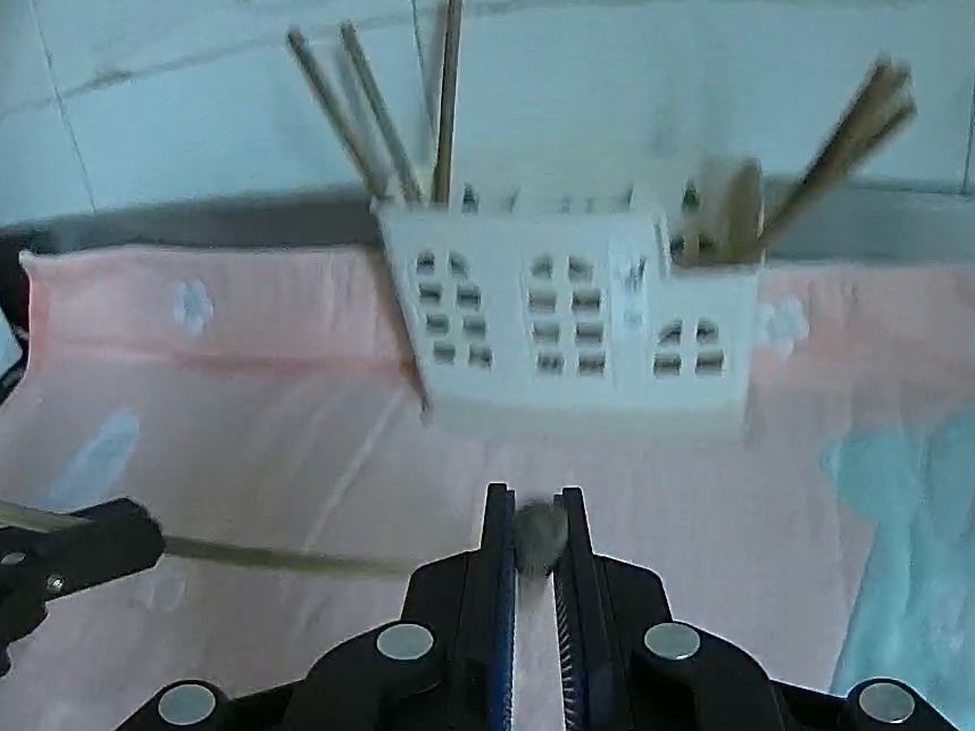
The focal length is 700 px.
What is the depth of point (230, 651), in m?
0.29
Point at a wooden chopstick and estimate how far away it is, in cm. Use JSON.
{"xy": [352, 43], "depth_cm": 38.6}
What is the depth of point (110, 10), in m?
0.41
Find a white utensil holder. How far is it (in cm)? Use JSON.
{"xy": [567, 300], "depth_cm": 34.4}
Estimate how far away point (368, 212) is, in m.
0.44
